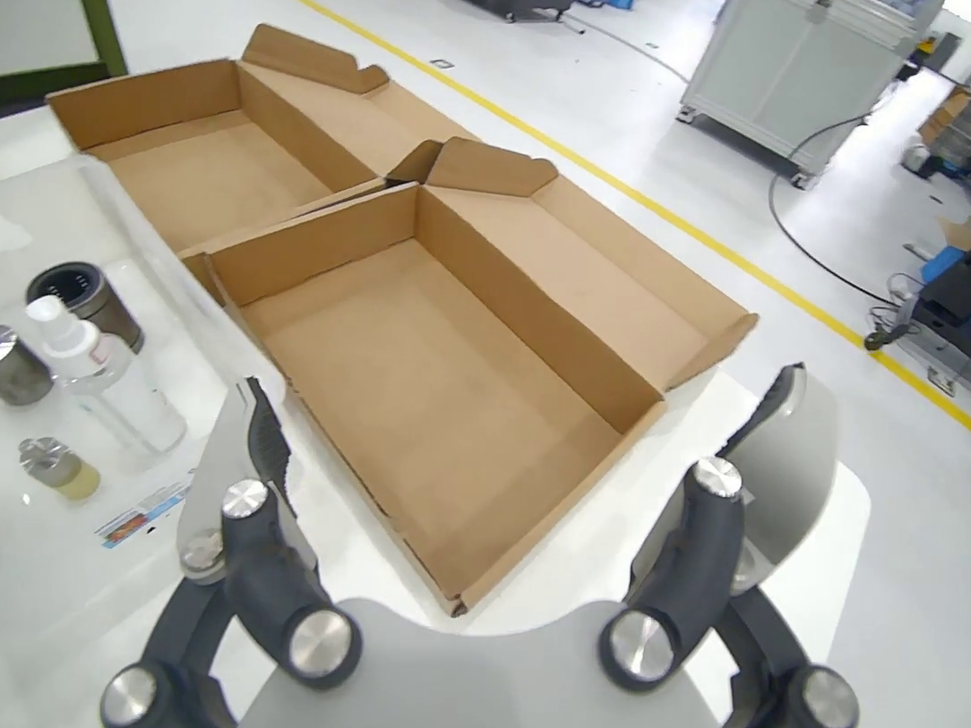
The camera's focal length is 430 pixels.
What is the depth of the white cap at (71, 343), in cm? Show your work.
True span ≈ 4.5 cm
Endpoints: (52, 296), (85, 376)
Apparent span = √((85 − 52)² + (376 − 296)²) = 87 px
Distance = focal length × true span / apparent span = 430 × 4.5 / 87 = 22.2 cm
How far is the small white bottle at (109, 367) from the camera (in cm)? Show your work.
True span ≈ 3.8 cm
Endpoints: (79, 398), (129, 348)
Apparent span = √((129 − 79)² + (398 − 348)²) = 71 px
Distance = focal length × true span / apparent span = 430 × 3.8 / 71 = 23.0 cm
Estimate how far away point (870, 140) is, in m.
3.180
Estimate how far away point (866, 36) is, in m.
1.795
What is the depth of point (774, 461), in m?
0.086
